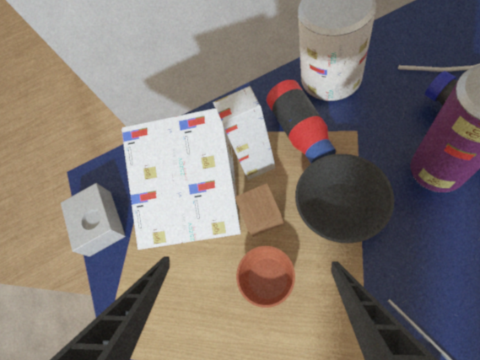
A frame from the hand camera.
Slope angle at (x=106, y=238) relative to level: 89 degrees
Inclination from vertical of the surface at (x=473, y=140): 0 degrees
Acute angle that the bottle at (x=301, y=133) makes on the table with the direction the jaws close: 65 degrees
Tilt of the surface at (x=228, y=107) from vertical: 90 degrees
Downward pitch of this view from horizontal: 64 degrees
